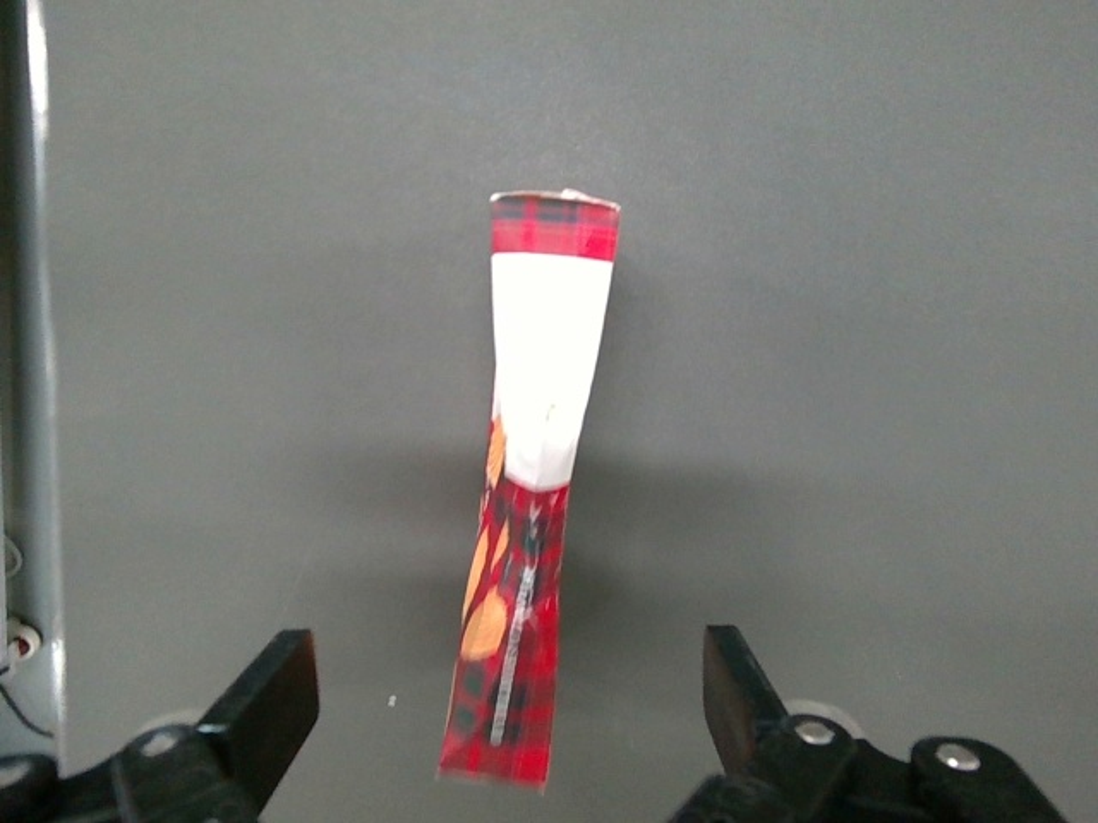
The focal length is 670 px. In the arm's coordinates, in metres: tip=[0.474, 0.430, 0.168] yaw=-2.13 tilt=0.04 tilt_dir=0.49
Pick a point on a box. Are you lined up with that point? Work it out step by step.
Box: pixel (524, 566)
Spot straight below the gripper: (524, 546)
Gap right in the image ≈ 0.000 m
Gap up in the image ≈ -0.007 m
Image right, in the arm's axes = (cos(yaw), sin(yaw)) = (cos(-2.13), sin(-2.13)) = (-0.531, -0.848)
Image up, in the arm's axes = (-sin(yaw), cos(yaw)) = (0.848, -0.531)
Move = gap right × image right + gap up × image up = 0.000 × (-0.531, -0.848) + (-0.007) × (0.848, -0.531) = (-0.006, 0.004) m
New position = tip + move = (0.474, 0.430) + (-0.006, 0.004) = (0.468, 0.434) m
Distance to move = √((-0.006)² + 0.004²) = 0.007 m
Lined up (within 0.02 m)? 0.007 < 0.02, so yes
